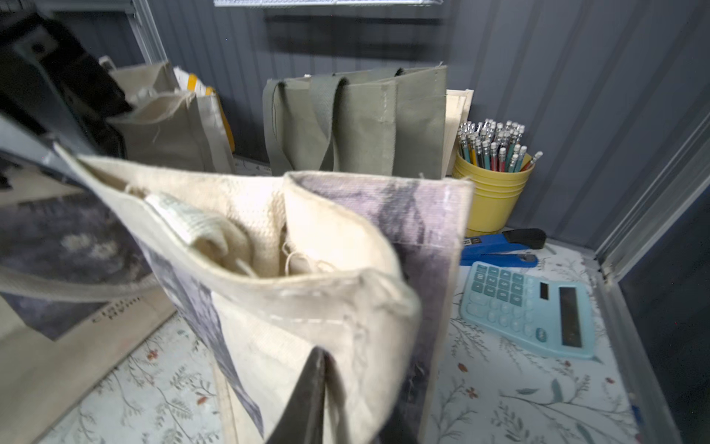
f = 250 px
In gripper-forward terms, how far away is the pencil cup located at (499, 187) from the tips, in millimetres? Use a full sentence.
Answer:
For the fingertips to be even with the pencil cup located at (499, 187), the arm must advance 307 mm.
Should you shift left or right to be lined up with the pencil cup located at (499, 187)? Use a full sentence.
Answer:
Measured against the claw, the pencil cup located at (499, 187) lies right.
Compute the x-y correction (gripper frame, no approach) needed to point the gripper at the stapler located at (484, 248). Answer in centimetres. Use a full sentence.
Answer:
It's 23.9 cm right and 14.8 cm down in the gripper's frame.
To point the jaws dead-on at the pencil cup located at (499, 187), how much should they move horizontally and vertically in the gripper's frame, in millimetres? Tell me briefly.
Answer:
The gripper should go 240 mm right and 46 mm down.
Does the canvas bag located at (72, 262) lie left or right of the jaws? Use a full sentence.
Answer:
In the photo, the canvas bag located at (72, 262) is found to the left of the gripper.
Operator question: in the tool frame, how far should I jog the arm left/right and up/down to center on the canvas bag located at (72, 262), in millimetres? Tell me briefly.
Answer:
Move 264 mm left and 55 mm down.
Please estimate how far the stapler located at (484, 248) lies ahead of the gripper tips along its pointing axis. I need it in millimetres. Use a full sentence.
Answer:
To be level with the stapler located at (484, 248), the gripper must still advance 300 mm.
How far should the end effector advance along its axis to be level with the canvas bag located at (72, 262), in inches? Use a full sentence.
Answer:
Measured along the approach axis, the fingertips are short of the canvas bag located at (72, 262) by 5.1 in.
